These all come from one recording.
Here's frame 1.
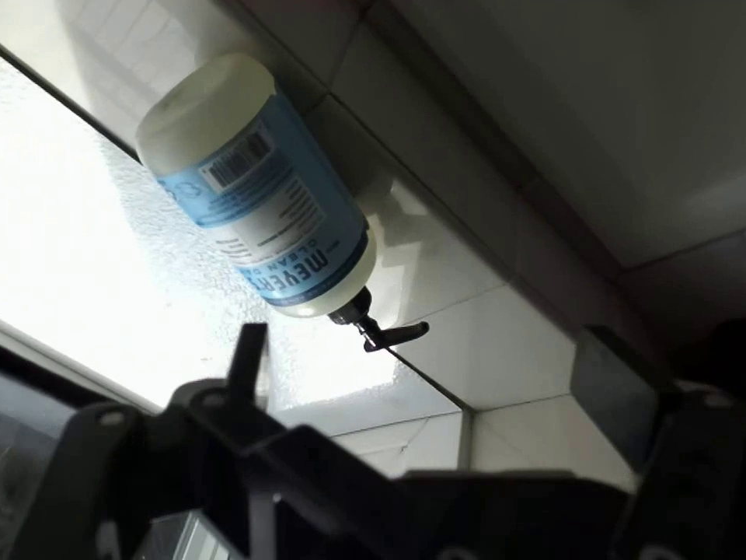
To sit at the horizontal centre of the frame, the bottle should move right.
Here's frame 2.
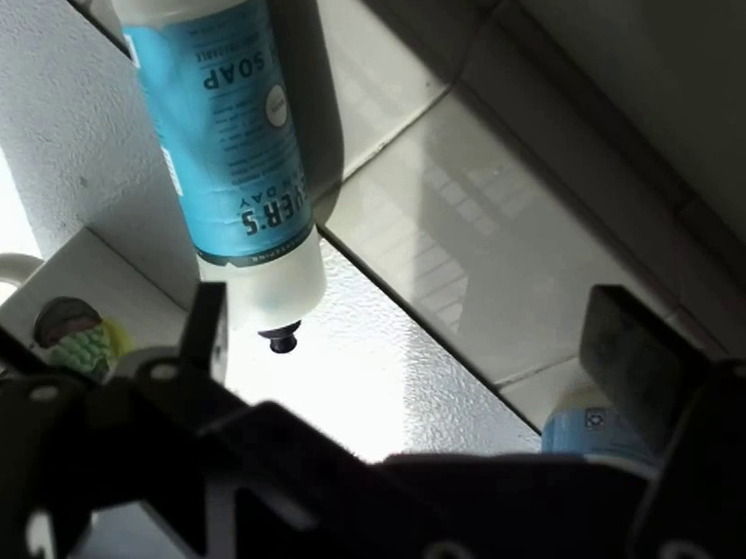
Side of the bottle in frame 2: left.
